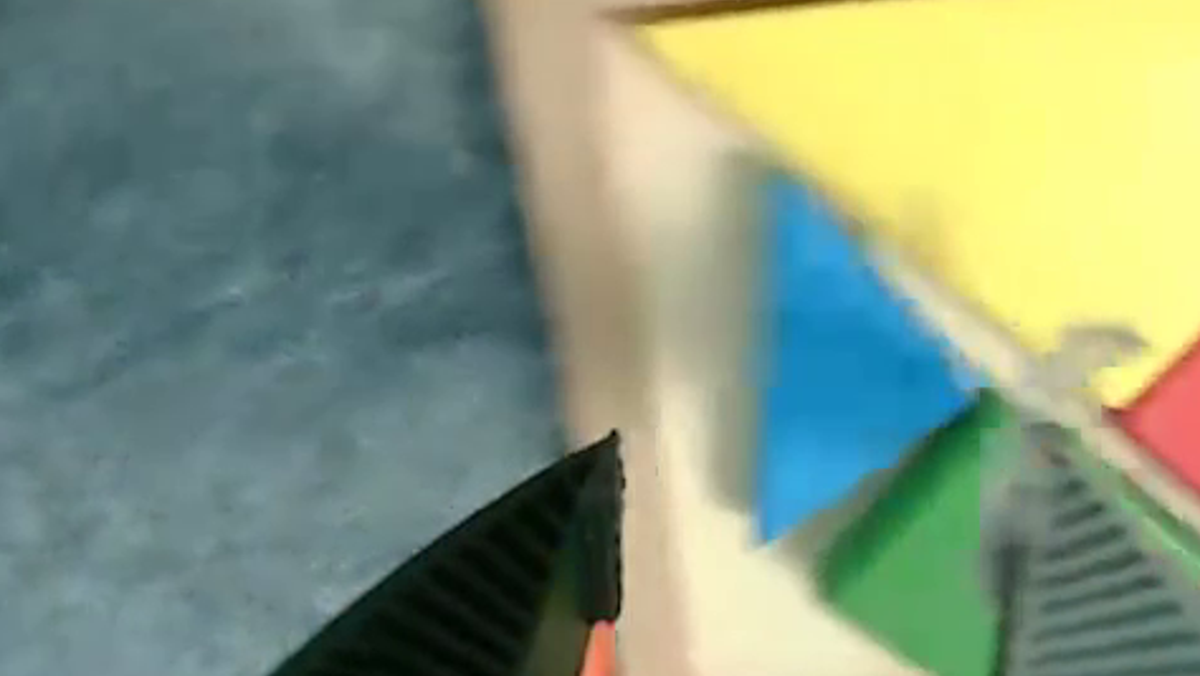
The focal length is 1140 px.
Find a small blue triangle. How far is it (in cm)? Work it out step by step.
Pixel: (862, 381)
Edges: (762, 359), (957, 366)
Span in pixels = sqrt((957 - 762)**2 + (366 - 359)**2) = 195 px
True span ~ 2.3 cm
Depth = focal length * true span / span in pixels = 1140 * 2.3 / 195 = 13.4 cm
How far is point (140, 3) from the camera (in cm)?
13.2
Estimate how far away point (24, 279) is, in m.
0.145
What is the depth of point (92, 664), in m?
0.168
